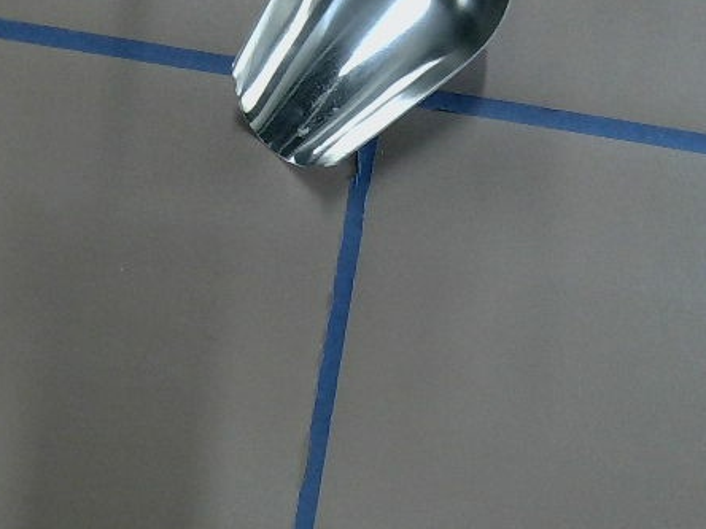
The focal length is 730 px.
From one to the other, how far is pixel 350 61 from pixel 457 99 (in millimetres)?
61

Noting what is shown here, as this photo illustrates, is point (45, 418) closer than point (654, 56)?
Yes

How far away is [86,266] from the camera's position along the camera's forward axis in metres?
0.366

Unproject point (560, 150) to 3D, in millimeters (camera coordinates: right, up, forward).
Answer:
(105, 58, 383)

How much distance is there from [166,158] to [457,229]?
0.152 m

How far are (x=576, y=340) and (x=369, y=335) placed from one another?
10.5 centimetres

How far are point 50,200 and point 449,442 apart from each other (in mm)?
237

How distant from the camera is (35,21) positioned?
0.368 metres

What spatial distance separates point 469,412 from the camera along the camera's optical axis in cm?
37.6

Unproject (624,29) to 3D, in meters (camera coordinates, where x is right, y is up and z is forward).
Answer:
(0.138, 0.120, 0.387)

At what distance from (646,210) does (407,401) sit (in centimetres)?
15.6

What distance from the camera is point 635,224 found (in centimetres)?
38.4

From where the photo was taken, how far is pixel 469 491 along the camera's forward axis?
14.76 inches

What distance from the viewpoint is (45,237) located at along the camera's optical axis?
36.6 centimetres

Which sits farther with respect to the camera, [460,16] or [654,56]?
[654,56]

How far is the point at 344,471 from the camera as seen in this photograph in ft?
1.219

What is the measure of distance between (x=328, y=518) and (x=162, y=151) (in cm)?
20.5

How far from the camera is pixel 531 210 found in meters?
0.381

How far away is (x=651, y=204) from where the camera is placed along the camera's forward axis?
1.263 ft

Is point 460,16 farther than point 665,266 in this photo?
No

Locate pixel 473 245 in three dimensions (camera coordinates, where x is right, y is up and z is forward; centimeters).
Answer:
(6.1, 1.0, 37.9)
